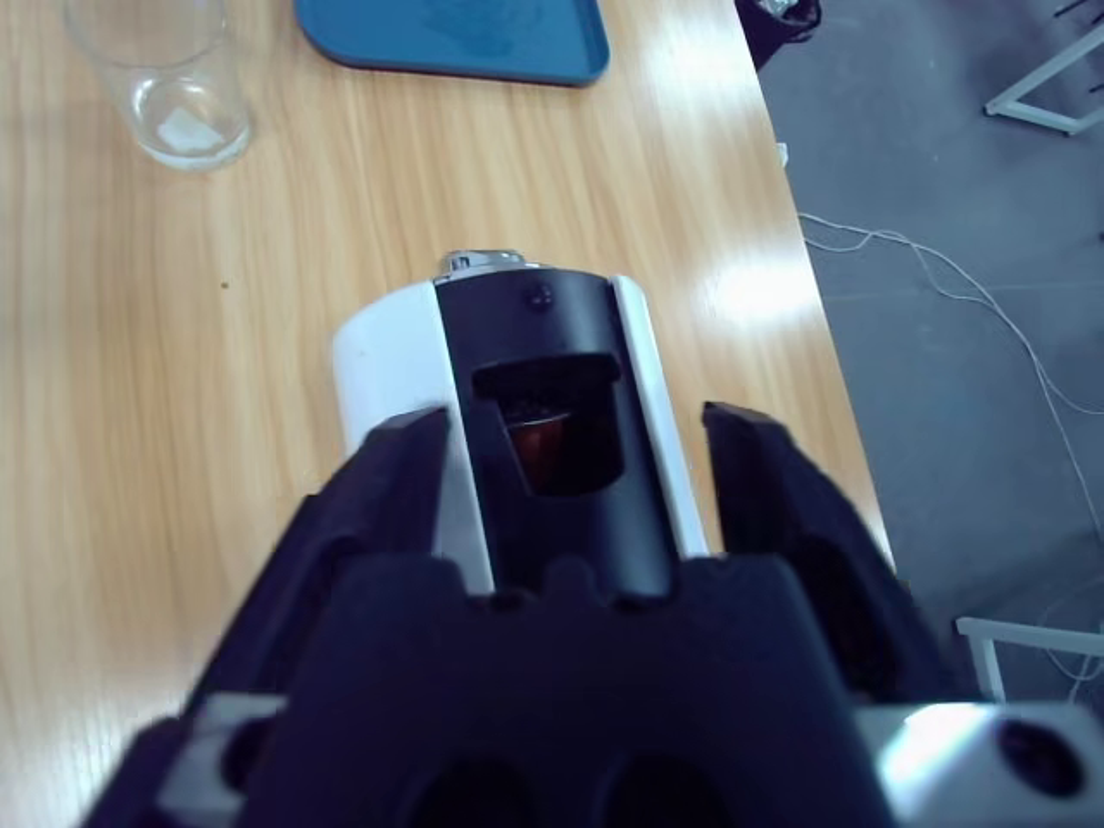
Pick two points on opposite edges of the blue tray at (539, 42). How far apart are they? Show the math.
True size ≈ 23.1 cm
Opposite edges: (313, 43), (608, 43)
Size in the image = 608 − 313 = 295 px
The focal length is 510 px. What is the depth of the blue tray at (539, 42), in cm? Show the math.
Distance from the camera = focal length × true size ÷ size in the image = 510 × 23.1 ÷ 295 = 39.9 cm
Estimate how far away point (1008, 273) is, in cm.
185.3
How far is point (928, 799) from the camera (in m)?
0.04
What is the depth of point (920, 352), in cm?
161.1
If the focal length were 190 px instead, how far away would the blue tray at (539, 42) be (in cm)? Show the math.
Distance from the camera = focal length × true size ÷ size in the image = 190 × 23.1 ÷ 295 = 14.9 cm
